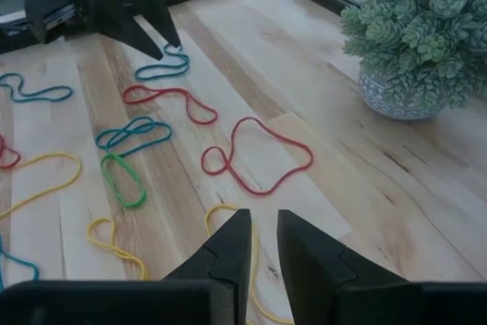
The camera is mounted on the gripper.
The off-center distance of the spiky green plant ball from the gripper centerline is 14.4 centimeters right.
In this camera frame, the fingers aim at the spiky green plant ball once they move up.
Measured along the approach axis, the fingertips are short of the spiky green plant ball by 13.9 centimeters.
